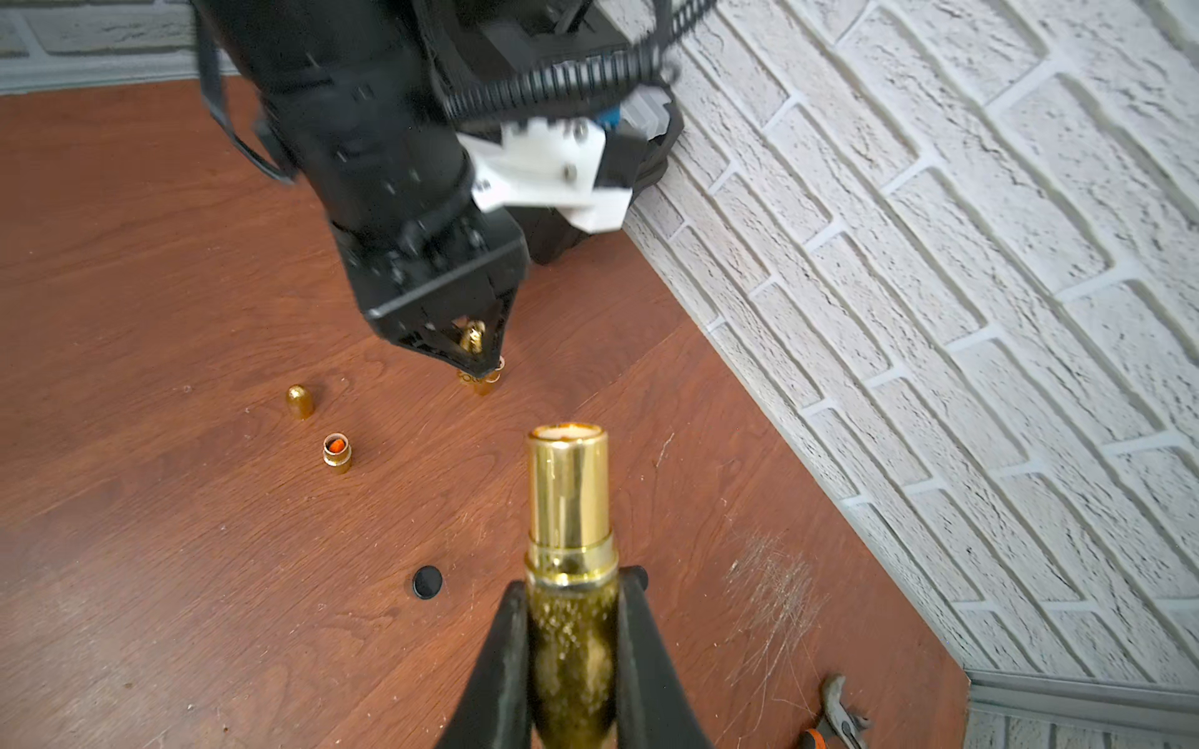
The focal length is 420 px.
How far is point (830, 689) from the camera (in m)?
0.454
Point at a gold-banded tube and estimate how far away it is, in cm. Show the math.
Pixel: (572, 550)
Edge pixels: (526, 586), (616, 586)
Size in the image = 616 - 526 = 90 px
True size ≈ 1.6 cm
Depth = focal length × true size / size in the image = 420 × 1.6 / 90 = 7.5 cm
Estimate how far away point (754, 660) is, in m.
0.448
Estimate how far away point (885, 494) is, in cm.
57.2
